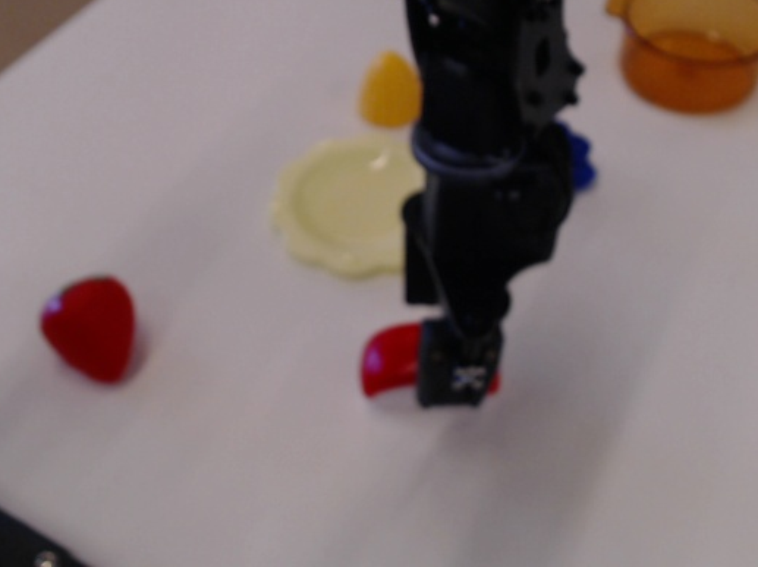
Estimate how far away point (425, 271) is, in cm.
38.9
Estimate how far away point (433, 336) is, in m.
0.320
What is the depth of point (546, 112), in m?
0.296
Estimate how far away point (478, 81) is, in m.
0.278
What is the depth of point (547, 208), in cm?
31.5
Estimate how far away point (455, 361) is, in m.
0.324
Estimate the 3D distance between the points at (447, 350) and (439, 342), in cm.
0.6
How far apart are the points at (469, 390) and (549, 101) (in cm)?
12.3
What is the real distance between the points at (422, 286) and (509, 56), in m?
0.139
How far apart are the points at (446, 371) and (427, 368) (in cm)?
0.8
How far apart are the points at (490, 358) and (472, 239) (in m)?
0.044
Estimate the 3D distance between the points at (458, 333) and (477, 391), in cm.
4.8
